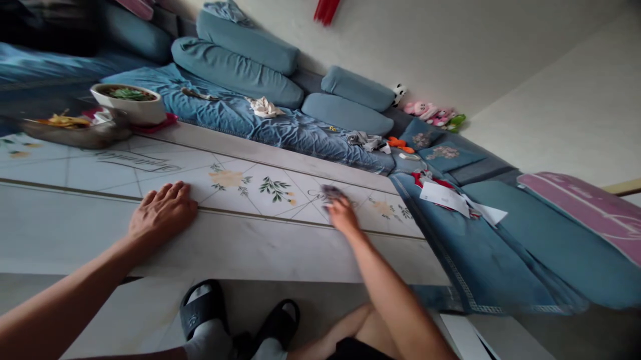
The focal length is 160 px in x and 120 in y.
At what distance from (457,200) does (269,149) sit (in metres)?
1.246

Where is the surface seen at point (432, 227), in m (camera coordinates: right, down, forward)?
(0.654, 0.350, 0.855)

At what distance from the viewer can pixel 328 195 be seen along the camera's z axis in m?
0.567

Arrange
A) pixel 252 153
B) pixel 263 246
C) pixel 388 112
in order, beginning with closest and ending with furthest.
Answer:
1. pixel 263 246
2. pixel 252 153
3. pixel 388 112

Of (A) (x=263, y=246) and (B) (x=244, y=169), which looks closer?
(A) (x=263, y=246)

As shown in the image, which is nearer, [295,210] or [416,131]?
[295,210]

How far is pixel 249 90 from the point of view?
1.142 m

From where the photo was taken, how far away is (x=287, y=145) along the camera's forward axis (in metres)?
1.003

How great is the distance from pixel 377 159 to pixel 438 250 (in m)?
0.783

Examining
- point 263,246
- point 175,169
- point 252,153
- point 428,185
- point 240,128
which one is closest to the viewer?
point 263,246

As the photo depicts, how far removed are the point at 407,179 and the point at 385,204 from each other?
23.90 inches

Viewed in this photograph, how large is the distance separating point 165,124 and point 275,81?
3.079ft

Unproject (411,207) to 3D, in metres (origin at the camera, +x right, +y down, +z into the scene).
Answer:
(0.623, 0.241, 0.983)

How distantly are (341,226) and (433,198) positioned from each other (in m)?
0.877

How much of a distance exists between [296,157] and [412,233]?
61.3 cm

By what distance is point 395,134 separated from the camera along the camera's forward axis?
63.34 inches

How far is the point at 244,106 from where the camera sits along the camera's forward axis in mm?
1020

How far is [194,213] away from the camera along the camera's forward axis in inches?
13.83

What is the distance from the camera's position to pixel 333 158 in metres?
1.098

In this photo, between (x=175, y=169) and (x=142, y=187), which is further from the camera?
(x=175, y=169)

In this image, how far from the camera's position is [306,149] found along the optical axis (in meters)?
1.046

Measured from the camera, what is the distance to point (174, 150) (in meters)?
0.490

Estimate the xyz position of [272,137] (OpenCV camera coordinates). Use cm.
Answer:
(-24.8, -33.6, 95.6)
